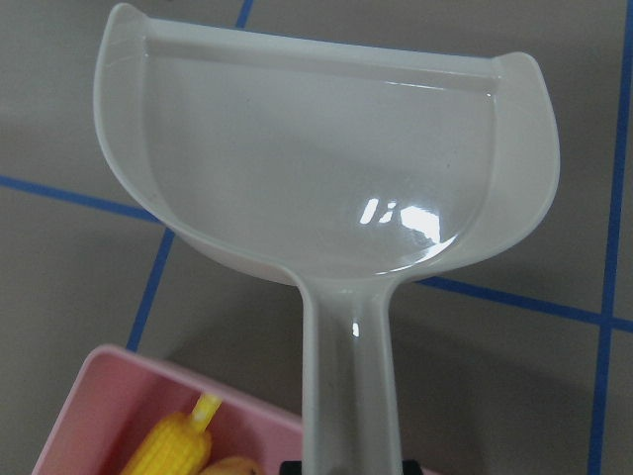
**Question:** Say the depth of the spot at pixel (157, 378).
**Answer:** roughly 38.5 cm

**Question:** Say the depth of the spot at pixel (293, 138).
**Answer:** roughly 25.8 cm

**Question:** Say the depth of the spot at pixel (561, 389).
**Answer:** roughly 38.2 cm

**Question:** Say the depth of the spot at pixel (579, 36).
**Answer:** roughly 46.8 cm

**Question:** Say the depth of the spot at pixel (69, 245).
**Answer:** roughly 42.6 cm

